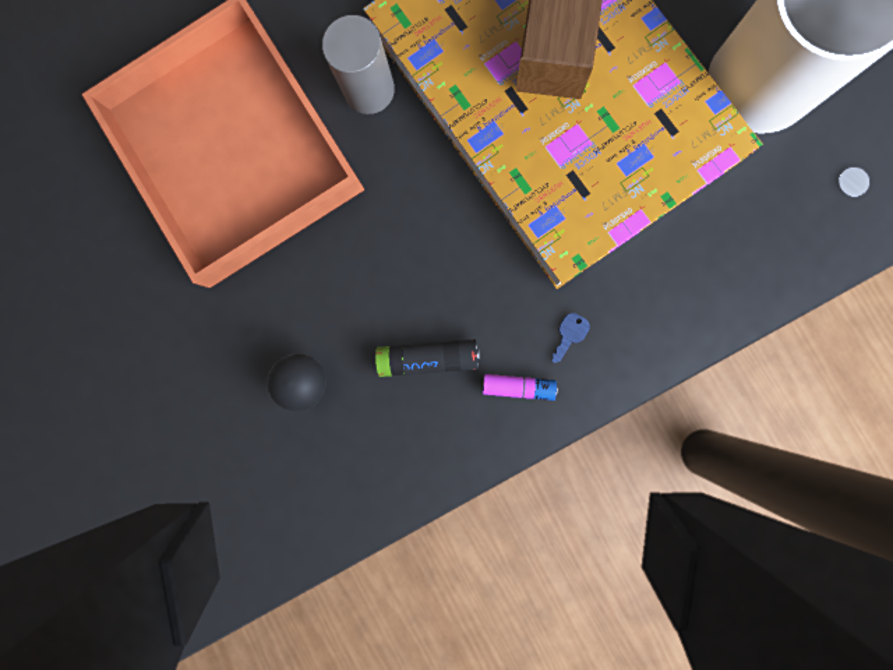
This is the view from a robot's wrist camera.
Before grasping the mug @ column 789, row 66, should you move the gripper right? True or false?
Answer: True.
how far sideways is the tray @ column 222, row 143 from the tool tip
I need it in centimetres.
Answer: Left 15.3 centimetres.
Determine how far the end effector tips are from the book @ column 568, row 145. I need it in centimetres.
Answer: 33.4 centimetres.
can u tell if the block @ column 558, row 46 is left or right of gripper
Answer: Right.
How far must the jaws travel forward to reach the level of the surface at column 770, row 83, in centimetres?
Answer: 27.9 centimetres.
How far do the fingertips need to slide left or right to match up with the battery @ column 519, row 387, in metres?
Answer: Right 0.061 metres.
